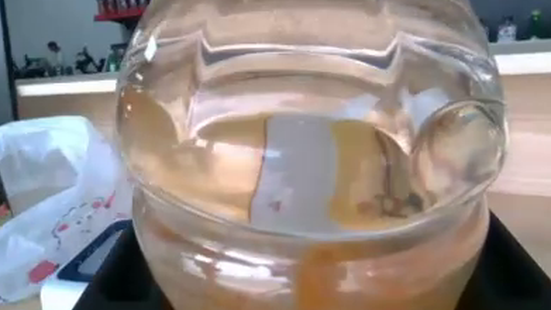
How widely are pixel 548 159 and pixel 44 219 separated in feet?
1.824

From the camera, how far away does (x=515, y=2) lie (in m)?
1.850

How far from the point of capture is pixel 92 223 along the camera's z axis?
51.1 cm

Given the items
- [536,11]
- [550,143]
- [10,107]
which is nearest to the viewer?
[550,143]

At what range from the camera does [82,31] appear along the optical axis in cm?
361.0

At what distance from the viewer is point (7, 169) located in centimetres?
67.4

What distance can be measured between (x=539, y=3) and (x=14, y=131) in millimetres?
1883

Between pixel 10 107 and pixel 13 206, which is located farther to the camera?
pixel 10 107

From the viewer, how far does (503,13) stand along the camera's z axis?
1.882 metres

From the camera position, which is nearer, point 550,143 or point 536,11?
point 550,143

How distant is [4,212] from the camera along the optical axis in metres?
0.628

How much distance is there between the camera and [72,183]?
0.685m

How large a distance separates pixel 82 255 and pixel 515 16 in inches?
76.95

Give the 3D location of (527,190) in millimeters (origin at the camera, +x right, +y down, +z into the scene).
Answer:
(296, 43, 543)

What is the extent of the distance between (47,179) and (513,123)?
63.7 cm

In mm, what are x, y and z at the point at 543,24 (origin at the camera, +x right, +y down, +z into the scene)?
(1012, -492, 1776)

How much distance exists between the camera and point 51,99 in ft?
3.241
